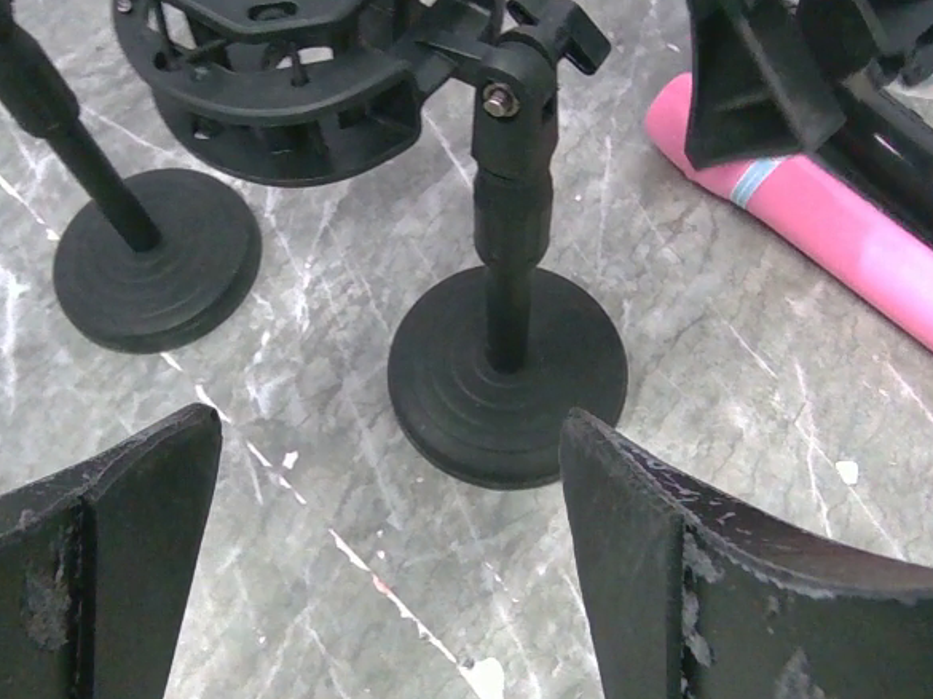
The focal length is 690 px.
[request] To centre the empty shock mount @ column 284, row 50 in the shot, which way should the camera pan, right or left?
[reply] left
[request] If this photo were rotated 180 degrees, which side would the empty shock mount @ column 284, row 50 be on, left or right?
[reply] right
